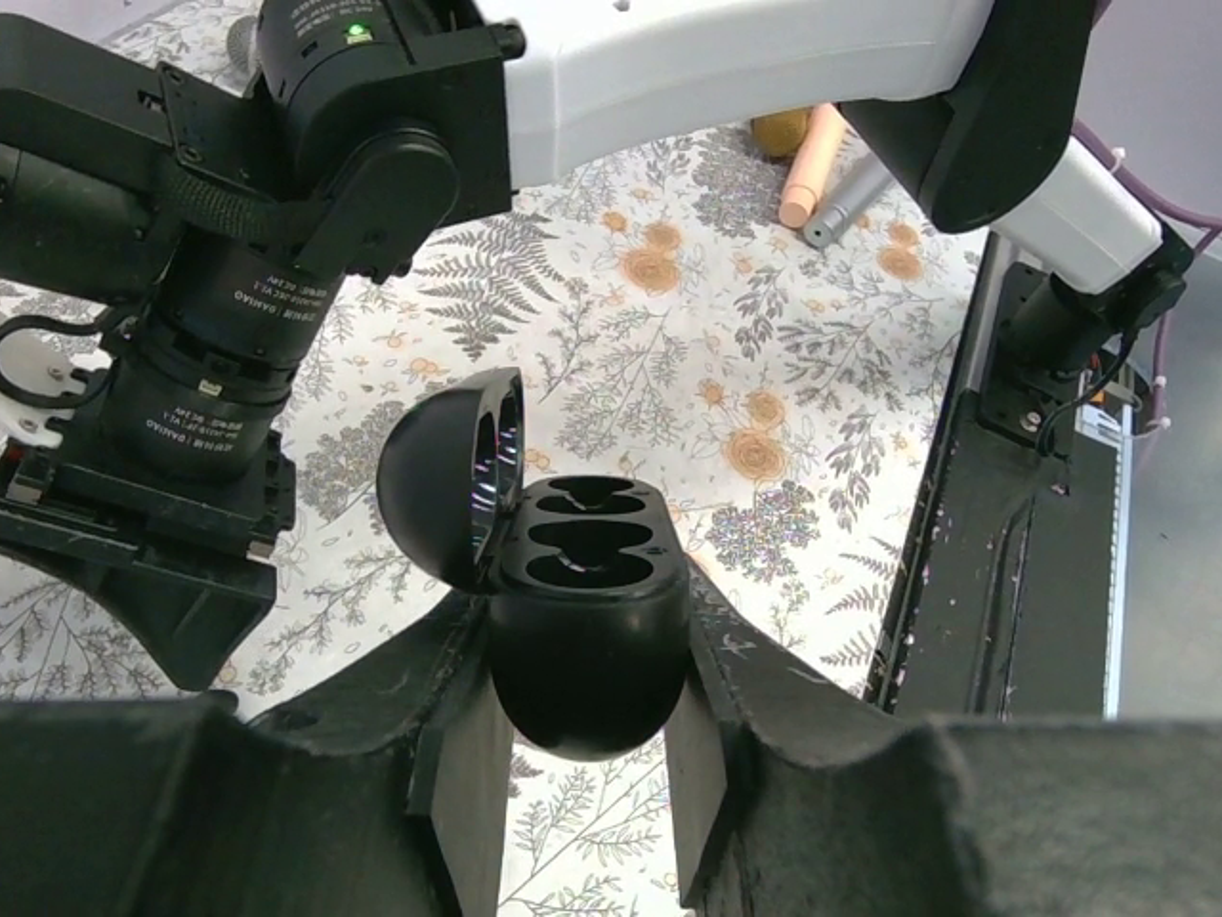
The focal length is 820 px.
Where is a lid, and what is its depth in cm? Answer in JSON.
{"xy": [447, 459], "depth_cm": 11.0}
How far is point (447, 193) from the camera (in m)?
0.244
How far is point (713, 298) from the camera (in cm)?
61.1
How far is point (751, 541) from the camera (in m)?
0.497
